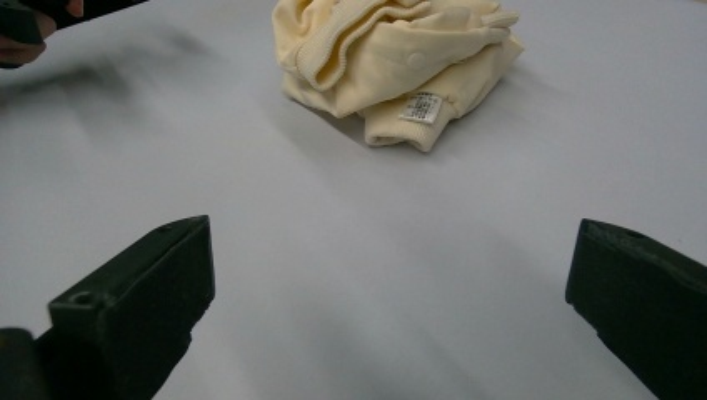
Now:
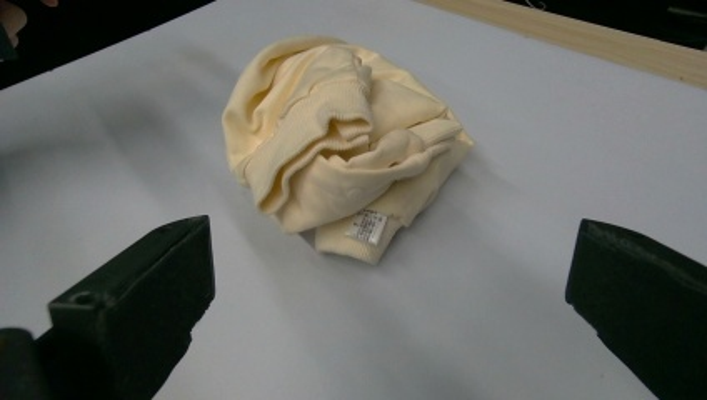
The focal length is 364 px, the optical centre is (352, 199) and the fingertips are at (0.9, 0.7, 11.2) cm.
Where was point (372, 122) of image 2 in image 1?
out of view
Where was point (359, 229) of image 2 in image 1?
[413, 110]
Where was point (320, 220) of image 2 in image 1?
[377, 96]
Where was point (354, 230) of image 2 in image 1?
[408, 111]
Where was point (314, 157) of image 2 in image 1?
[374, 23]
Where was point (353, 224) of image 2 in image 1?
[407, 106]
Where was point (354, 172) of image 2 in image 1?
[418, 32]
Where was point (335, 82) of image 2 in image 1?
out of view
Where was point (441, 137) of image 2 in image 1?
[498, 21]
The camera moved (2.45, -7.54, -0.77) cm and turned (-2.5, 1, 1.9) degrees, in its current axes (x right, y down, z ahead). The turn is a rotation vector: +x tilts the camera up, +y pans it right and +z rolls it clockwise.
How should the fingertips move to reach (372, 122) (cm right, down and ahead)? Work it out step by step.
Match in image 1: out of view, so can't triangulate
Depth ≈ 18.6 cm
Right of the camera = (x - centre x) × depth / focal length = (372 - 352) × 18.6 / 364 = 1.0 cm
Down from the camera = (y - centre y) × depth / focal length = (122 - 199) × 18.6 / 364 = -3.9 cm
Offset = (right, down, depth) - fingertips = (1.0, -3.9, 18.6) - (0.9, 0.7, 11.2) = (0.1, -4.6, 7.4) cm
If I closed now, would that point be between the fingertips? no
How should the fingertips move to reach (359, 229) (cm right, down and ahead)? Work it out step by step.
Match in image 1: (413, 110)
Lens distortion: small
With the camera's turn undone = (413, 110) rotated by (2.5, -1, -1.9) degrees = (404, 91)
Shift in y = 91 - 229 = -138 px
Pixels from centre = 91 - 199 = -108 px
Depth = (focal length × move down - pixels from centre × move ahead) / shift = (364 × (-7.54) - (-108) × (-0.77)) / (-138) = (-2744.56 - 83.16) / (-138) = -2827.72 / (-138) = 20.5 cm
Right of the camera = (x - centre x) × depth / focal length = (359 - 352) × 20.5 / 364 = 0.4 cm
Down from the camera = (y - centre y) × depth / focal length = (229 - 199) × 20.5 / 364 = 1.7 cm
Offset = (right, down, depth) - fingertips = (0.4, 1.7, 20.5) - (0.9, 0.7, 11.2) = (-0.5, 1.0, 9.3) cm
If I closed now, would that point be between the fingertips? no
